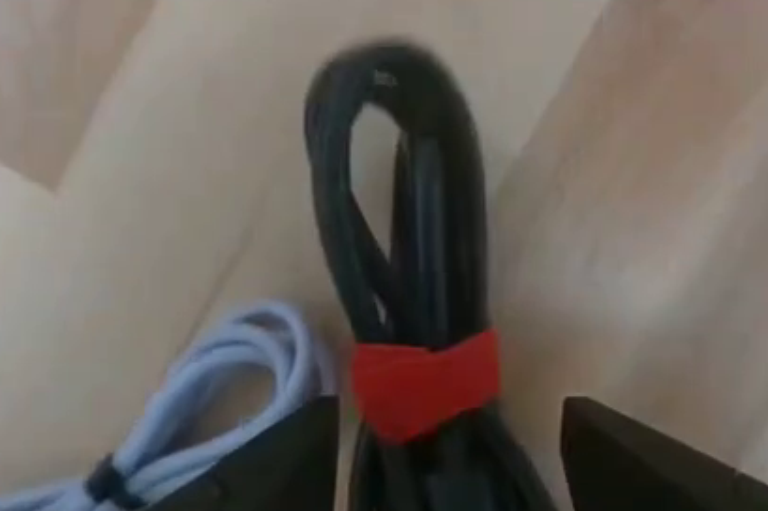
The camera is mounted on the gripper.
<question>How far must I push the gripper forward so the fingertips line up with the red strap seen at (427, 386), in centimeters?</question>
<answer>0.9</answer>
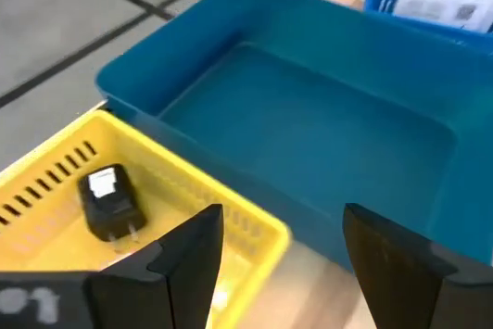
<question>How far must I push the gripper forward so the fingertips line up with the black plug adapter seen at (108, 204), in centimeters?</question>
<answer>6.9</answer>
